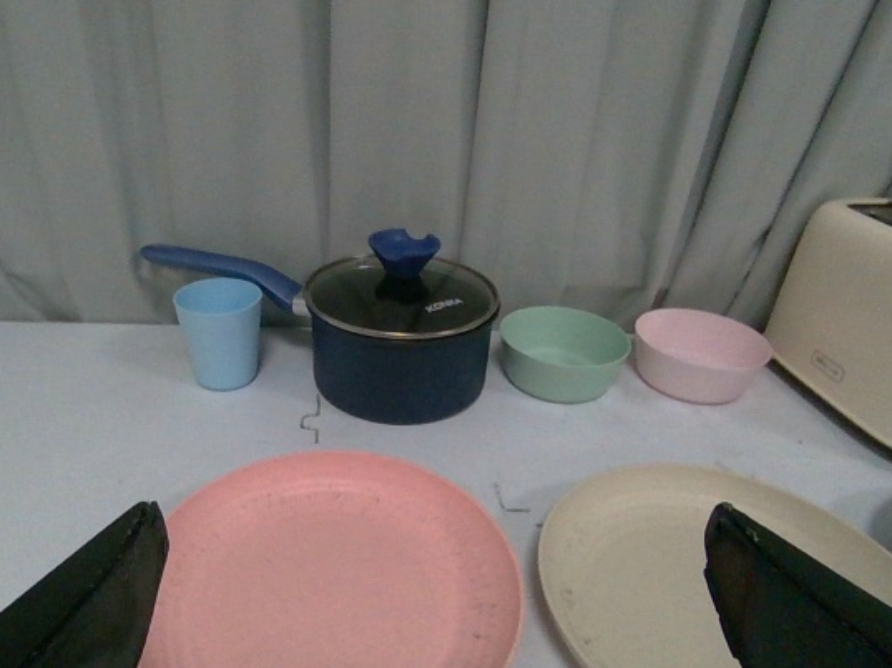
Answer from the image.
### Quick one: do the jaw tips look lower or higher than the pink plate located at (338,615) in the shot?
In the shot, the jaw tips appear higher than the pink plate located at (338,615).

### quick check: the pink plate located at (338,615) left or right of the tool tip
Hmm, left.

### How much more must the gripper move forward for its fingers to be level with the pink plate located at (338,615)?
It's 0.190 meters.

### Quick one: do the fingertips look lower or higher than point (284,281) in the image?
The fingertips are lower in the image.

